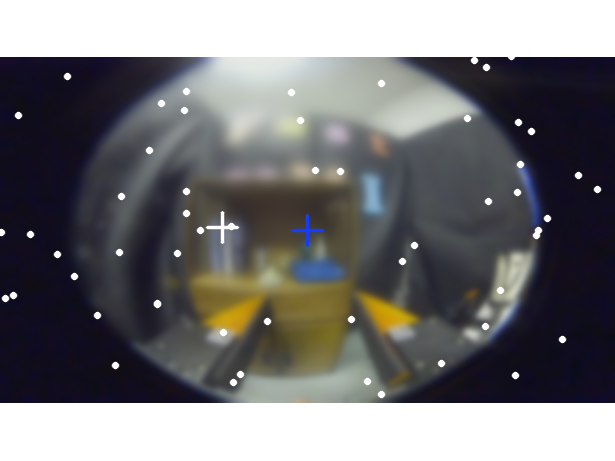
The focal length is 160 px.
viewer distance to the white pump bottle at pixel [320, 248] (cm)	73
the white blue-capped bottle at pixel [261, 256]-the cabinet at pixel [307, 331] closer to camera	cabinet
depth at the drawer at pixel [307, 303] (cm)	43
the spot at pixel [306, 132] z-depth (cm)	92
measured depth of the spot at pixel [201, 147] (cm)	70
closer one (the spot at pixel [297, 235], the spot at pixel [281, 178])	spot at pixel [281, 178]
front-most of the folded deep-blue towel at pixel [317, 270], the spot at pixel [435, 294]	folded deep-blue towel at pixel [317, 270]
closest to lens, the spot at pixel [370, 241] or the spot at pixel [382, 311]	spot at pixel [382, 311]
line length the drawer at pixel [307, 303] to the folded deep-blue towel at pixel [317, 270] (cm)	13
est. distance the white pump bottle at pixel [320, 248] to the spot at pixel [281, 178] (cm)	41
